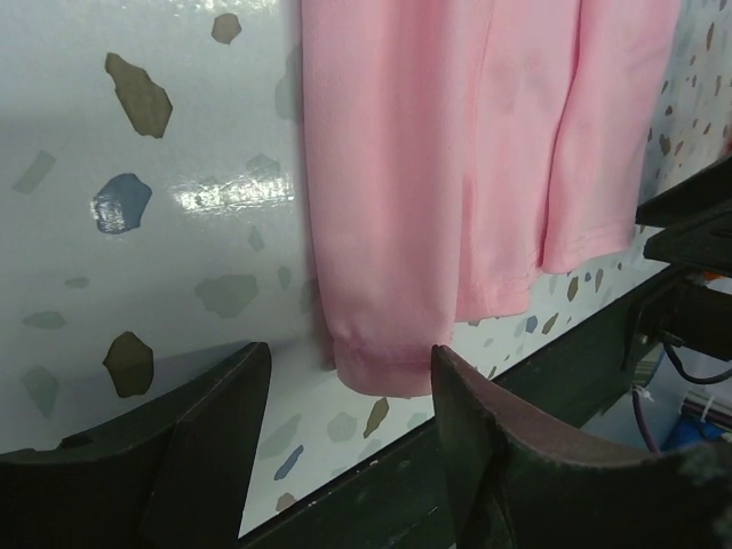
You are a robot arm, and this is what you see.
Estimate depth: the surface at 549,217.
About 23.8cm.
What's the range from the camera to the surface at 1,384?
About 10.5cm.
Say the depth of the surface at 447,148.
About 14.3cm.
Estimate the real-world distance between the surface at 411,383 and the surface at 1,384.
About 11.9cm.
Please report the distance between the lens and the surface at 200,462.
About 8.7cm.
Nearer to camera: the surface at 14,152, or the surface at 411,383?
The surface at 14,152.
What's the range from the camera to the surface at 176,519?
About 7.7cm.
